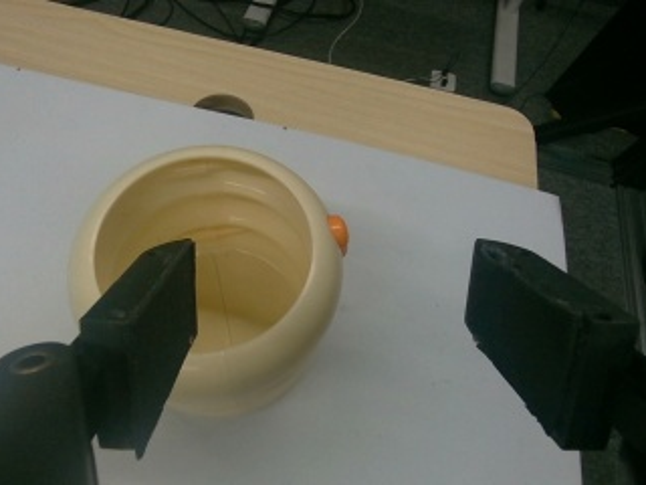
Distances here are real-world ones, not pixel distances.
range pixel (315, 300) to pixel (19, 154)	9.5 inches
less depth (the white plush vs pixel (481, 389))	Not in the image
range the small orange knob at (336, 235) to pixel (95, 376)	4.6 inches
